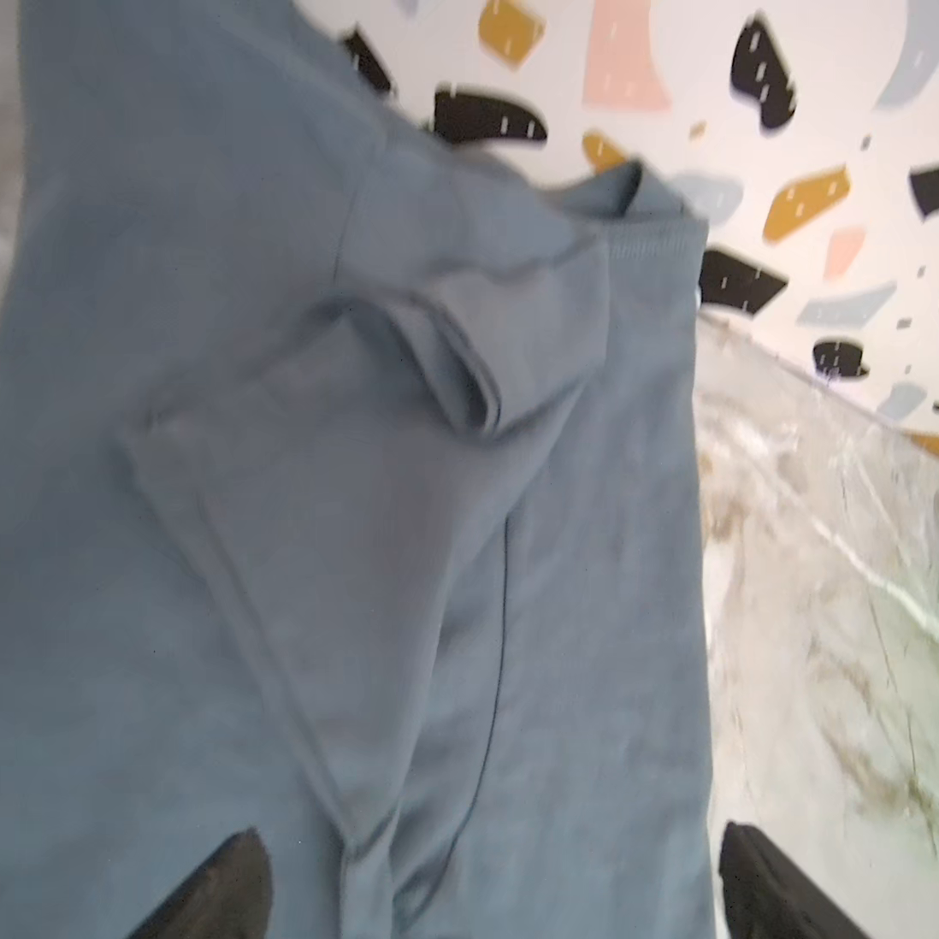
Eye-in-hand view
**Q: lateral offset of the grey cloth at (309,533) from the end effector's fingertips. Measure in inches. Answer in a sentence.**
Centering the tool tip on the grey cloth calls for a sideways translation of 2.2 in left.

**How far to go forward till I'm level with the grey cloth? Measure in inches. Answer in a sentence.**
Looking down the gripper's axis, the fingertips are behind the grey cloth by 3.9 in.

**What's the image-vertical offset of the grey cloth from the gripper's line in the wrist camera? Measure in inches. Answer in a sentence.**
In the wrist camera image, the vertical offset of the grey cloth from the gripper's pointing line is 0.3 in up.

